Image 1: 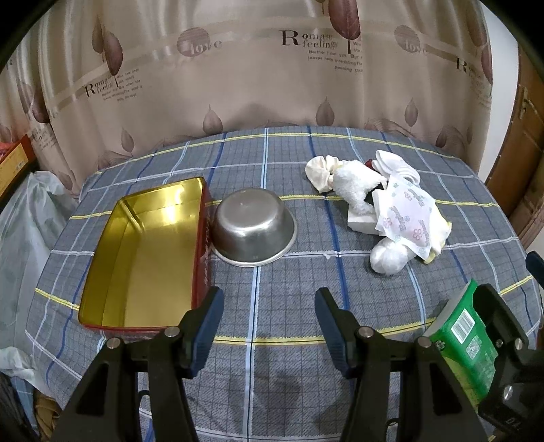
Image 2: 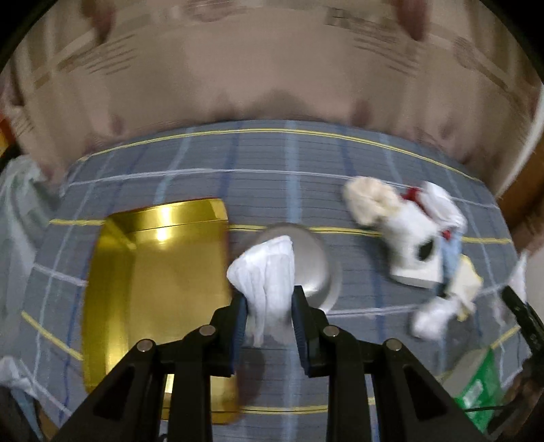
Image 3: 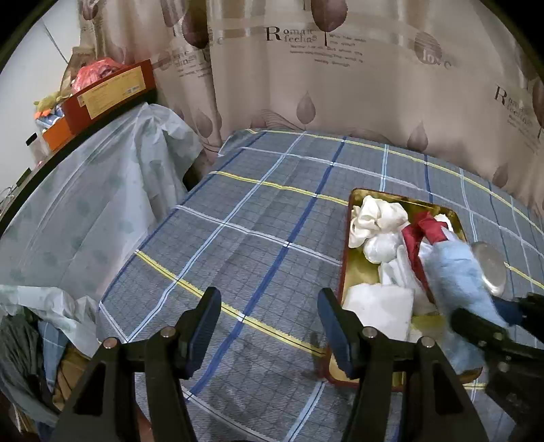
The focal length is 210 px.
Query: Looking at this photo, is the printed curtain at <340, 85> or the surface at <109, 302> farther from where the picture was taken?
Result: the printed curtain at <340, 85>
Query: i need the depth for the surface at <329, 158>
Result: 0.398 m
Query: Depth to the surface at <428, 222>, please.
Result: 0.168 m
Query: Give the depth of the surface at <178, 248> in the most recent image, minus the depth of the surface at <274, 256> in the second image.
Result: 0.174 m
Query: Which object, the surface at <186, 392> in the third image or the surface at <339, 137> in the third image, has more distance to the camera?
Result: the surface at <339, 137> in the third image
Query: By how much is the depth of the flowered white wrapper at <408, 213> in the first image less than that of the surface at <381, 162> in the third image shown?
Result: 0.159 m
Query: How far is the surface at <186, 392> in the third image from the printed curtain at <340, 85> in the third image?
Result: 0.594 m
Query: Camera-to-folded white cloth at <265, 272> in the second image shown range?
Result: 0.112 m
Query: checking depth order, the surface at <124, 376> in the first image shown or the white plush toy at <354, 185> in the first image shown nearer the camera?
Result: the surface at <124, 376> in the first image shown
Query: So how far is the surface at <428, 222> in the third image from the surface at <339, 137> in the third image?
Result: 0.363 m
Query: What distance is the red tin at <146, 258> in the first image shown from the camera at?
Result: 0.278 m
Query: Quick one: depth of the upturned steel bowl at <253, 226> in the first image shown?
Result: 0.251 m
